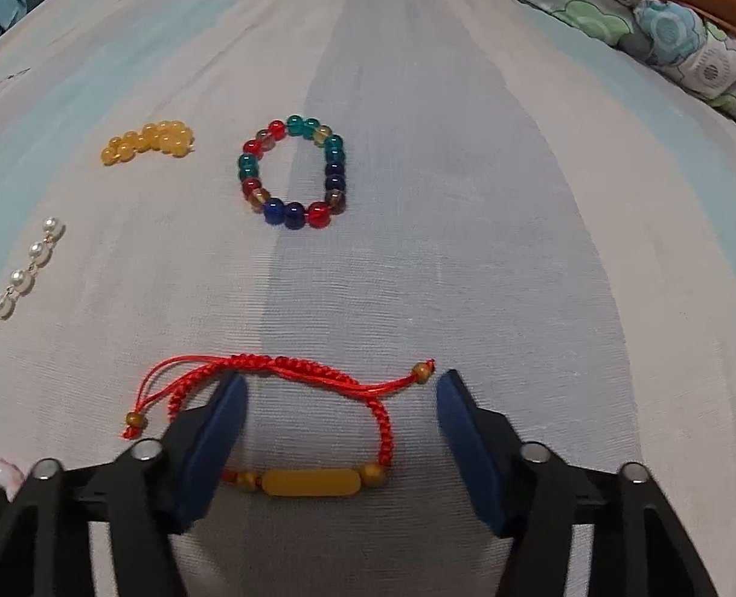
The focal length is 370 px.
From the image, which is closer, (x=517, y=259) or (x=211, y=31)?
(x=517, y=259)

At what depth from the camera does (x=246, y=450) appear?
103 millimetres

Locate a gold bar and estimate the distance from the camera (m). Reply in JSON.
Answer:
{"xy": [311, 481], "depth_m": 0.096}

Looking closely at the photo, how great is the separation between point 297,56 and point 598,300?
263 millimetres

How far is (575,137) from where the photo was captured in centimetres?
21.0

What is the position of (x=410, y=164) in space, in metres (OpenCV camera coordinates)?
(0.021, -0.065, 0.173)

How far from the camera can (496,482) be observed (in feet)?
0.228

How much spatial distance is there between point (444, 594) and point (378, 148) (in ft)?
0.624

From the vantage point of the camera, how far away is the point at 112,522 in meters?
0.048

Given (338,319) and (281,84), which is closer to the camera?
(338,319)

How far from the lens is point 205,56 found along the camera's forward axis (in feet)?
0.794

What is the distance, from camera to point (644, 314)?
13.9 centimetres

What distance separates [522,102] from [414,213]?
15.7 cm

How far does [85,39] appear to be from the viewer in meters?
0.322

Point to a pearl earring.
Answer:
(25,275)

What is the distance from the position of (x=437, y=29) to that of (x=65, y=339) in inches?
16.01

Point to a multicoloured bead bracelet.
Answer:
(293, 172)

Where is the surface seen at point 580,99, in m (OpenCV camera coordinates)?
(0.189, -0.171, 0.252)

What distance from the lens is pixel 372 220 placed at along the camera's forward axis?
152mm

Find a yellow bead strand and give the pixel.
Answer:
(149, 140)
